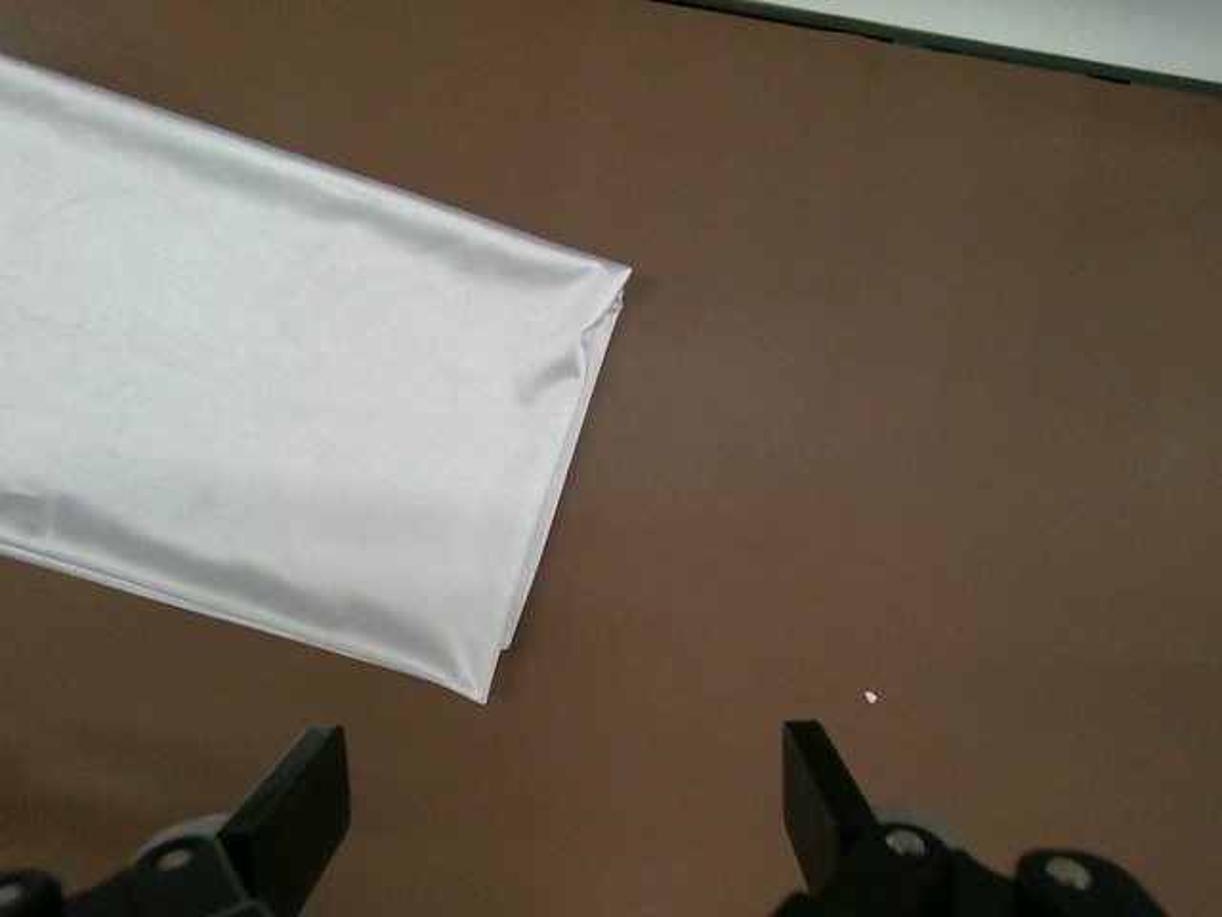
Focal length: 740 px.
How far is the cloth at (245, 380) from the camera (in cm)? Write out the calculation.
Physical size ~ 34.7 cm
Edges: (174, 604), (316, 162)
Apparent size = sqrt((316 - 174)**2 + (604 - 162)**2) = 464 px
Depth = focal length * physical size / apparent size = 740 * 34.7 / 464 = 55.3 cm
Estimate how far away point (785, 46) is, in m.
0.58
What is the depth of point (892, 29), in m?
0.58
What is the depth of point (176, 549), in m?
0.55
